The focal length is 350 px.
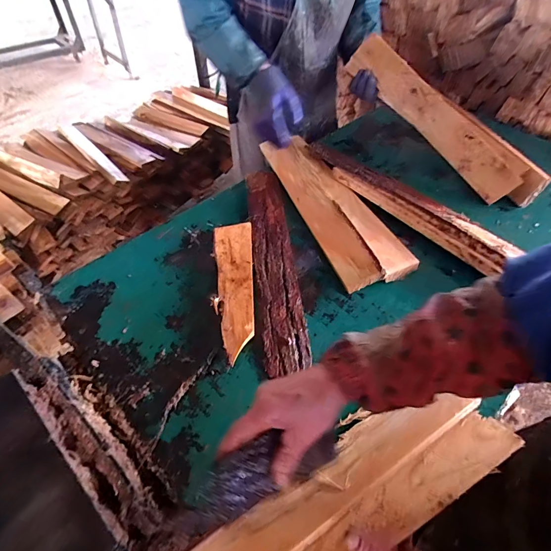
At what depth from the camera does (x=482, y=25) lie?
98.6 cm

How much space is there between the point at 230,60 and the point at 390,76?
0.364 m

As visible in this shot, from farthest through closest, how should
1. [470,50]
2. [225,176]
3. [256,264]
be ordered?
1. [225,176]
2. [470,50]
3. [256,264]

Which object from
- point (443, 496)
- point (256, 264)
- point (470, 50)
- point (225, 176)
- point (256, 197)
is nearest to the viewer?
point (443, 496)

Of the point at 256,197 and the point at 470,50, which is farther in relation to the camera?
the point at 470,50

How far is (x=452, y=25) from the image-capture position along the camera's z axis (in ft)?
3.385

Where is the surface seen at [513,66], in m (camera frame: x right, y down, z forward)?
(0.698, -0.613, 1.027)

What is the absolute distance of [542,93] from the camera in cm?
96.8

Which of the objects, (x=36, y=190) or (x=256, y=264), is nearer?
(x=256, y=264)

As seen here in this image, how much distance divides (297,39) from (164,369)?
2.497ft

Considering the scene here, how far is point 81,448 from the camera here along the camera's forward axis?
1.478 feet

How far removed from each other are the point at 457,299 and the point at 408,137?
688 mm

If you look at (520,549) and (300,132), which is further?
(300,132)

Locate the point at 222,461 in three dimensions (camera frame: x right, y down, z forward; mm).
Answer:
(-54, 189, 355)

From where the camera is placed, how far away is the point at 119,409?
492 mm

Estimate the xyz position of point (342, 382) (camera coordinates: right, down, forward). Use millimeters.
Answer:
(67, 107, 351)

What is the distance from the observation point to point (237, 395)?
0.501m

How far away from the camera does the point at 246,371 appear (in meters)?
0.524

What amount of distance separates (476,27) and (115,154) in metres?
1.302

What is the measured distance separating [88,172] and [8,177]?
0.834 ft

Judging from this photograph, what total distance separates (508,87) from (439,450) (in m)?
1.098

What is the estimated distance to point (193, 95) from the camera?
1807 mm

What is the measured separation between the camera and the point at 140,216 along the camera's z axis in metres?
1.564
